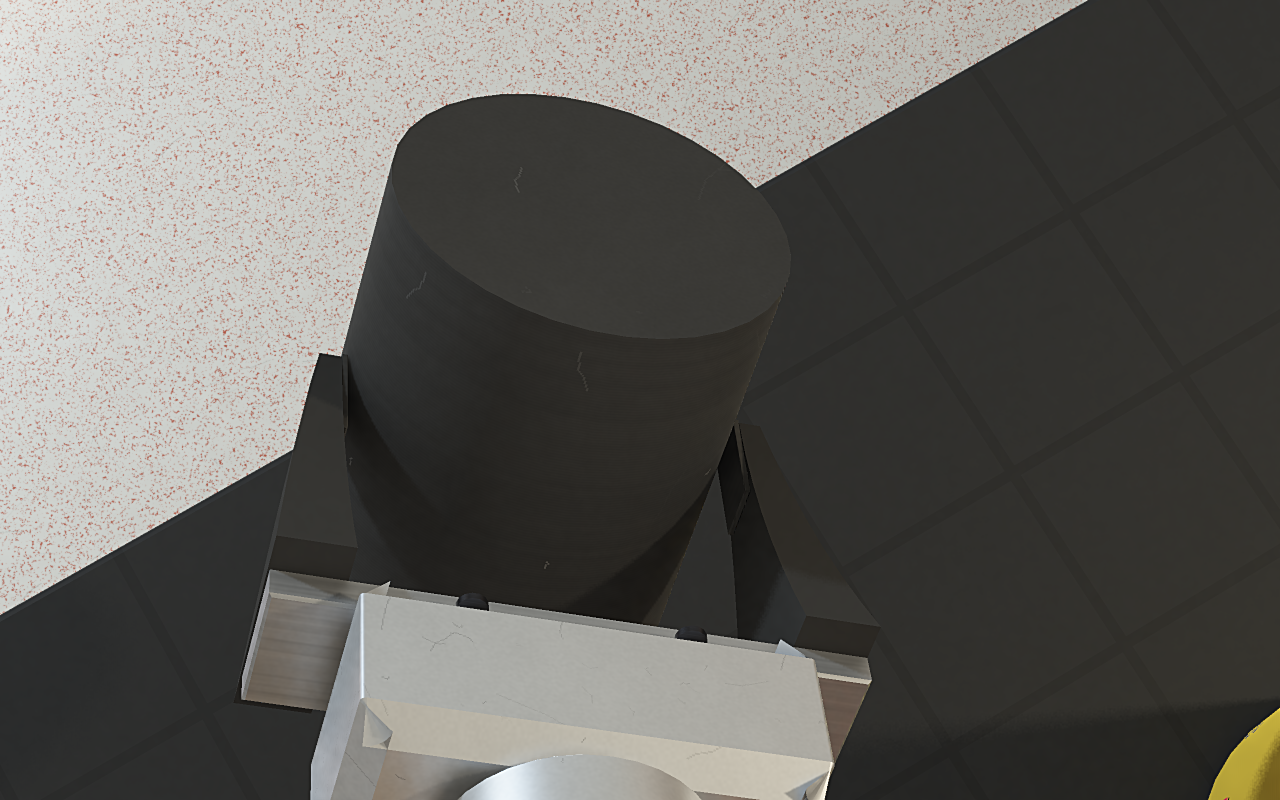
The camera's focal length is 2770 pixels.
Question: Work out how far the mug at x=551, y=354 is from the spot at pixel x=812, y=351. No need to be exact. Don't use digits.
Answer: nineteen centimetres

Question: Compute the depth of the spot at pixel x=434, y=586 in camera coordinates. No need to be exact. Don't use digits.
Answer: forty-seven centimetres

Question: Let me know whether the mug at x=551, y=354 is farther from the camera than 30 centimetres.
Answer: yes

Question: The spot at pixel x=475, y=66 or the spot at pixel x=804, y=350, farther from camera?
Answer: the spot at pixel x=475, y=66

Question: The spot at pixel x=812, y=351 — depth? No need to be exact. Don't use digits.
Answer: sixty-two centimetres

